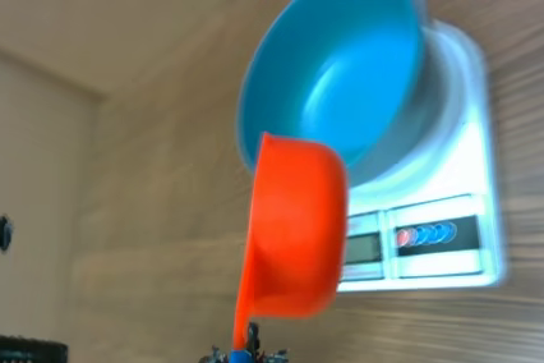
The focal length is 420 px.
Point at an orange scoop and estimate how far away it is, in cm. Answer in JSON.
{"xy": [295, 244], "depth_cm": 10.4}
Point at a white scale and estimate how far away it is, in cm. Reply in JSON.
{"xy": [425, 235], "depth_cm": 30.4}
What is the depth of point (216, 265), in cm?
52.2
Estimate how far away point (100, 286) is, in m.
0.78
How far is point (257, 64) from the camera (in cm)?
35.9
